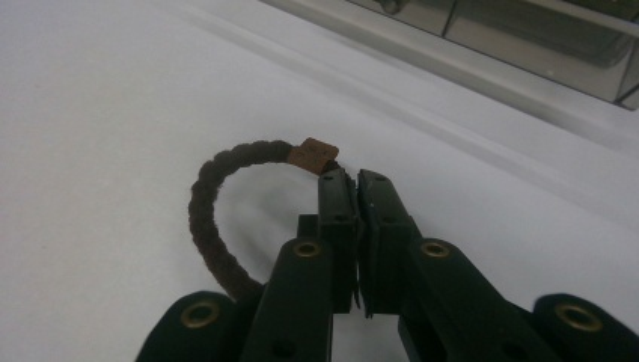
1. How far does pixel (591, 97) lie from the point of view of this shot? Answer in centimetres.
17.2 centimetres.
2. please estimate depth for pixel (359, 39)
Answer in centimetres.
19.3 centimetres.
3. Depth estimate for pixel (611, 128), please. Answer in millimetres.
163 millimetres.
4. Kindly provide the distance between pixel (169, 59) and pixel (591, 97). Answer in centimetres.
23.2 centimetres.
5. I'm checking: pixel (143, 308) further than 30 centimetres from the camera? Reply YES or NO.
NO.
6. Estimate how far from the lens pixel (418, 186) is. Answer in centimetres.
15.0 centimetres.
